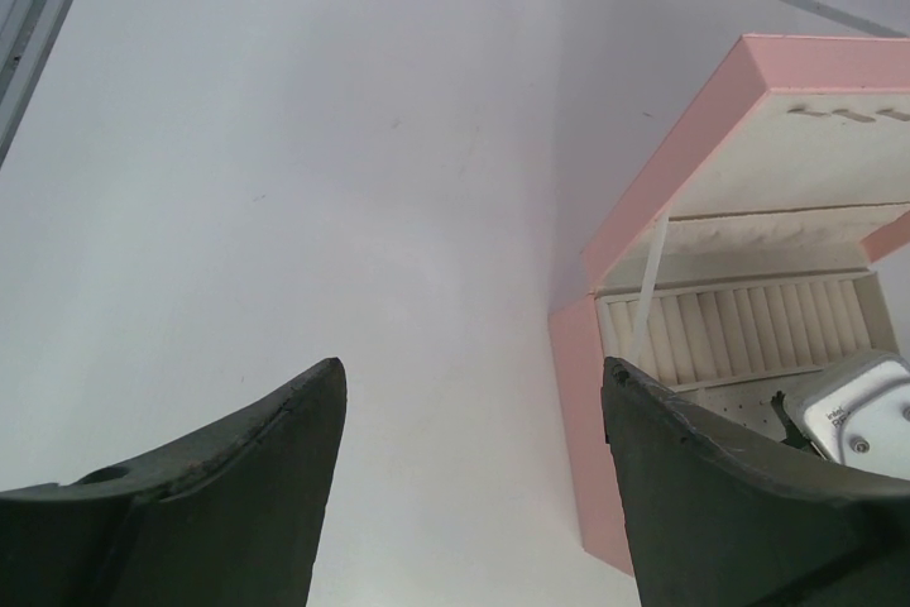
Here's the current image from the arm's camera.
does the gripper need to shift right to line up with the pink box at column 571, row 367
Yes

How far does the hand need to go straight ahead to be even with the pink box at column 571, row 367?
About 12.7 cm

